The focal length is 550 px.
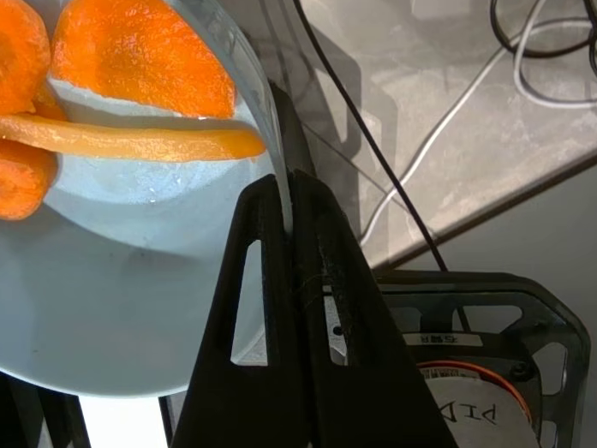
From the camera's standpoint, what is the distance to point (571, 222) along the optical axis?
32.87 inches

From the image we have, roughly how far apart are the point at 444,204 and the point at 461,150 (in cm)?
10.7

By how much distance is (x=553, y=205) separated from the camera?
85.9cm

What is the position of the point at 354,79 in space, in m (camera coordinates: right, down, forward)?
(0.070, -0.194, 0.744)

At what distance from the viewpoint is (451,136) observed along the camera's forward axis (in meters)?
0.813

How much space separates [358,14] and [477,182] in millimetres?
339

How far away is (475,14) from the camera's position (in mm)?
678

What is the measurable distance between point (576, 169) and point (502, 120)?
16.0 cm

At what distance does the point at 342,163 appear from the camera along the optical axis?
84.9cm

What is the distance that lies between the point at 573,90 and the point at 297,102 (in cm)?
35.8

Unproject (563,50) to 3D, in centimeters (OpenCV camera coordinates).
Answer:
(32.3, -21.5, 71.1)

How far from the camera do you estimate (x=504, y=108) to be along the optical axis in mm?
776

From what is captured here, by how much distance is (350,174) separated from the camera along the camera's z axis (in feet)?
2.831

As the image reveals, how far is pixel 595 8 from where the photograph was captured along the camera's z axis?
2.209 feet

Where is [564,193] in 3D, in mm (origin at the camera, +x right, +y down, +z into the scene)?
(387, -47, 858)

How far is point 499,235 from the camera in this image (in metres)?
0.884

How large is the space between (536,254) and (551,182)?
11.8 centimetres
